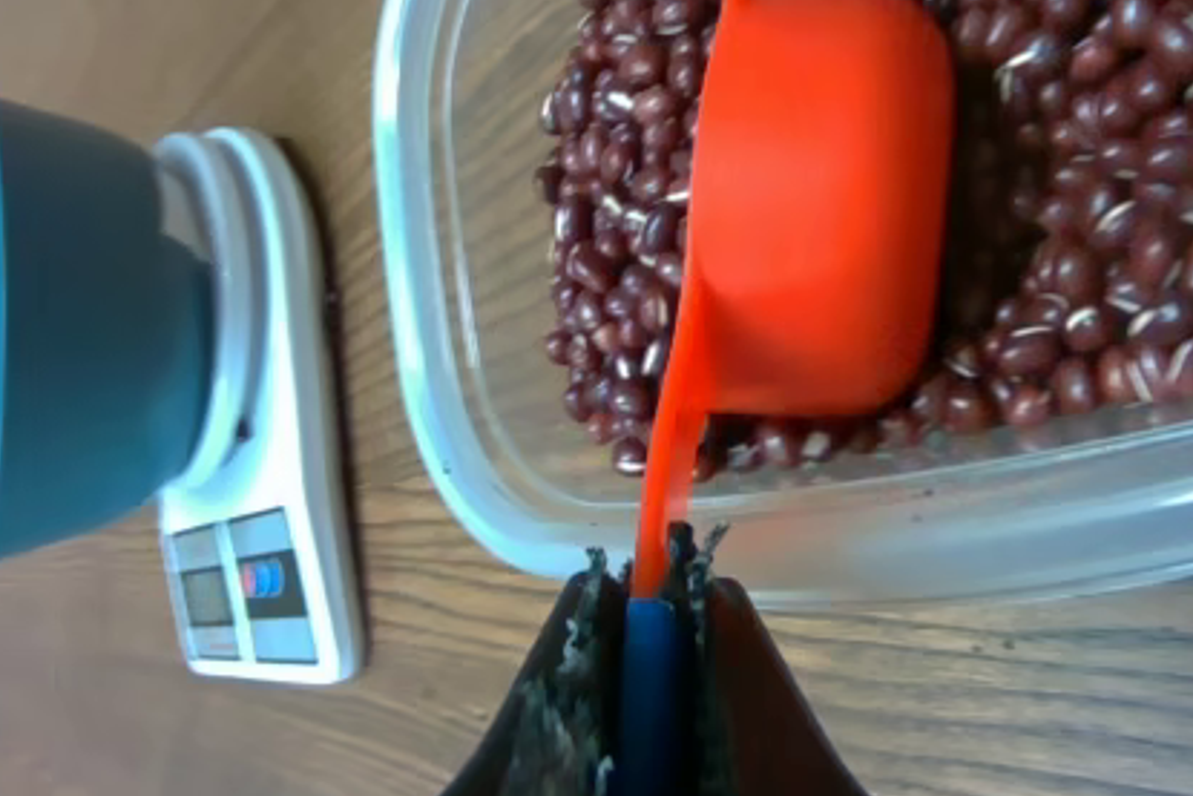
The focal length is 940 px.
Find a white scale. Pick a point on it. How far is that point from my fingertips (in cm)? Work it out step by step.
Where the fingertips would meet: pixel (683, 625), depth: about 9.5 cm
White scale: pixel (254, 515), depth: about 34.5 cm
Ahead = object depth - fingertip depth = 34.5 - 9.5 = 25.0 cm
Right of the fingertips: about -16.0 cm
Down from the fingertips: about 5.2 cm
Total distance = sqrt(ahead^2 + right^2 + down^2) = sqrt(25.0^2 + (-16.0)^2 + 5.2^2) = 30.1 cm
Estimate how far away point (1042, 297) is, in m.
0.124
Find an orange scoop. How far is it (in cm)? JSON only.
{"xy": [869, 176], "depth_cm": 11.2}
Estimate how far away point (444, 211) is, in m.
0.162
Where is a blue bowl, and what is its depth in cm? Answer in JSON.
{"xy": [76, 311], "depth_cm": 28.5}
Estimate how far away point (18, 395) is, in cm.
27.3
